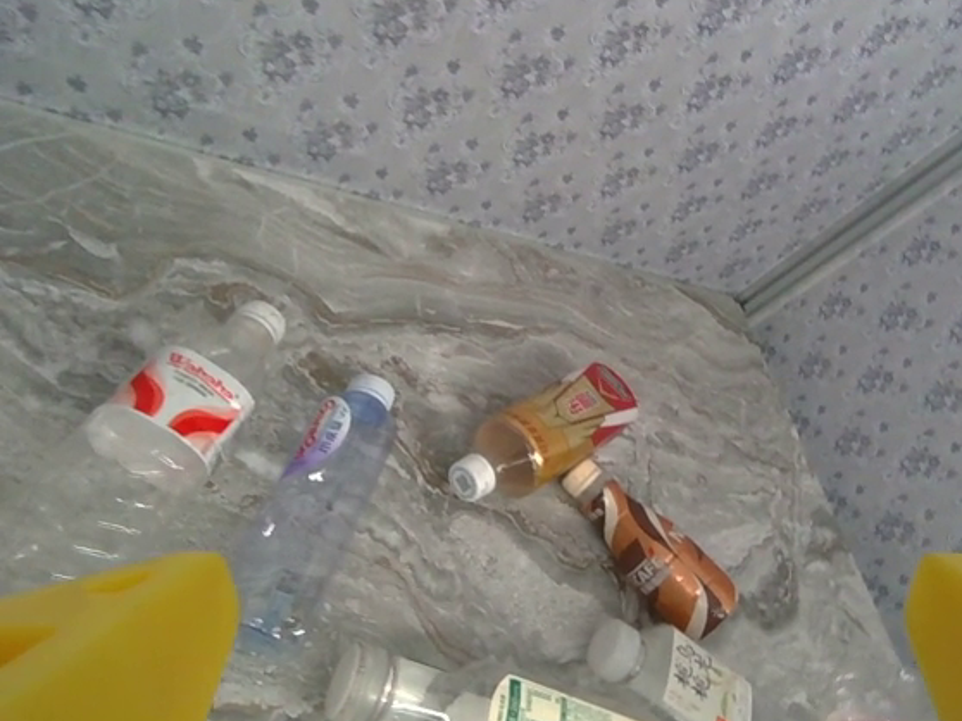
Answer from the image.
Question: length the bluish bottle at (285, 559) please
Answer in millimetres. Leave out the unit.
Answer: 177

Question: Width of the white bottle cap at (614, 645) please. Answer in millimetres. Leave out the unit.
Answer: 37

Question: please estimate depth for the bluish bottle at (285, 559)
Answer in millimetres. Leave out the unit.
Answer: 400

